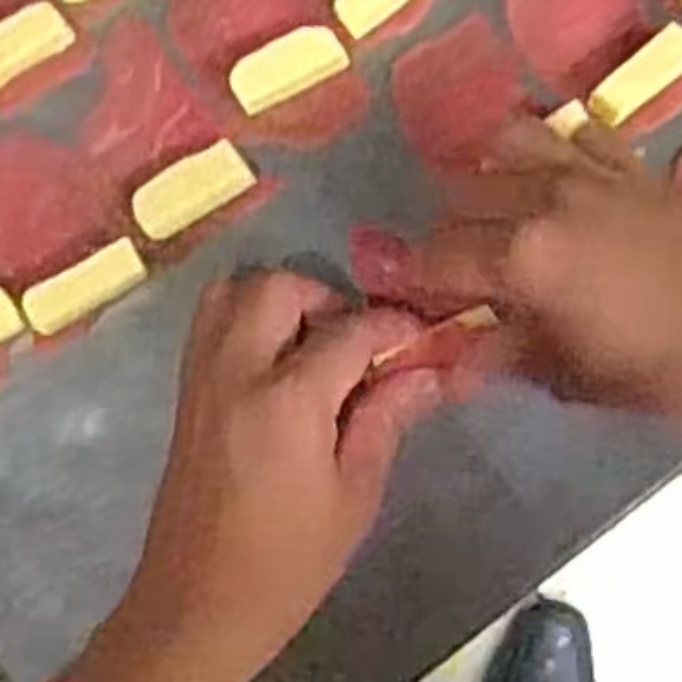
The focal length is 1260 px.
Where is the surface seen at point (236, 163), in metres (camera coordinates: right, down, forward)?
(-0.042, -0.072, 0.510)

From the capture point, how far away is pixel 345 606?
0.499 meters

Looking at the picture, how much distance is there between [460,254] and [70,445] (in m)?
0.177

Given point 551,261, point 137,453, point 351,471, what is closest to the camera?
point 551,261

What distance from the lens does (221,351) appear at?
0.446m

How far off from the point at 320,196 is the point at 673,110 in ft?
0.496

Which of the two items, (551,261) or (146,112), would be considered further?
(146,112)

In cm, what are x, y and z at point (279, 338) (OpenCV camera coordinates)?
(-2.1, -0.1, 45.0)

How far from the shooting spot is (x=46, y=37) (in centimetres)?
52.7

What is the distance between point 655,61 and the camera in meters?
0.496

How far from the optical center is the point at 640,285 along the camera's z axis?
1.236 ft

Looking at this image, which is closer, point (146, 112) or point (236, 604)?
point (236, 604)

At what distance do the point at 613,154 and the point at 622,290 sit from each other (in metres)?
0.070

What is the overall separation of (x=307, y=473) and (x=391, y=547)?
3.48 inches

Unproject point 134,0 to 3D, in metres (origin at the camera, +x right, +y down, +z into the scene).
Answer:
(-0.088, -0.145, 0.532)

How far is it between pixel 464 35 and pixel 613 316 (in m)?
0.189

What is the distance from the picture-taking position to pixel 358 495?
454 millimetres

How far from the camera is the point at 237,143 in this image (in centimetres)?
51.3

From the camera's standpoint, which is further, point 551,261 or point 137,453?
point 137,453

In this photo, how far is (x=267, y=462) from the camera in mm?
424

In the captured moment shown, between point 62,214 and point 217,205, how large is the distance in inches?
2.49

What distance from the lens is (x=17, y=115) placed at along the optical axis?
0.522 m

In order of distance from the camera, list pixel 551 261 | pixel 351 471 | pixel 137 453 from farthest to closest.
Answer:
pixel 137 453
pixel 351 471
pixel 551 261
